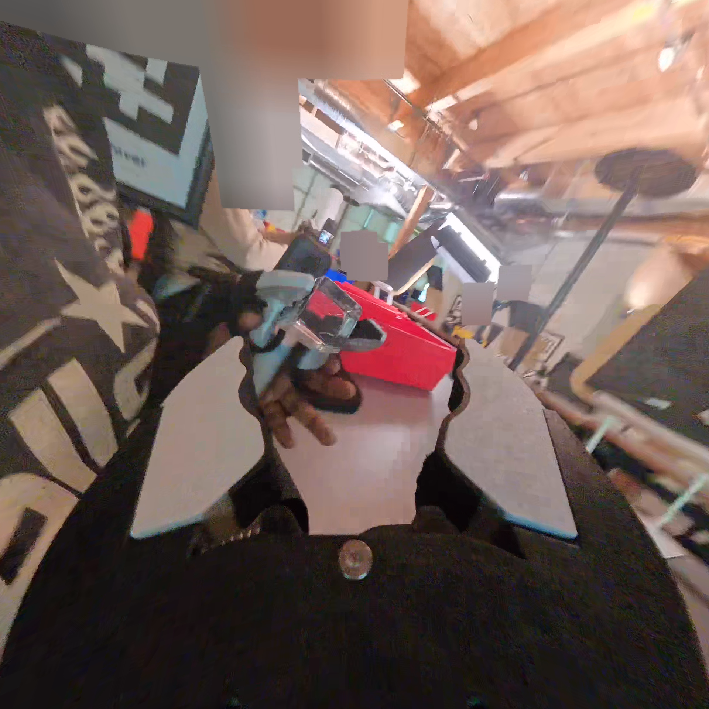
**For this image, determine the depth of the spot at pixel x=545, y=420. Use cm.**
8.3 centimetres

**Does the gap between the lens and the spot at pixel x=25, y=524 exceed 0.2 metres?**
No

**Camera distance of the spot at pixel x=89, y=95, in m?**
0.371 metres

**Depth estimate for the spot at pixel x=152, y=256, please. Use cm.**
97.5 centimetres

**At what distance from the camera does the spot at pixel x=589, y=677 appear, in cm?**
3.9 centimetres

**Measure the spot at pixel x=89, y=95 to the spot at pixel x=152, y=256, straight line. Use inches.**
27.1 inches

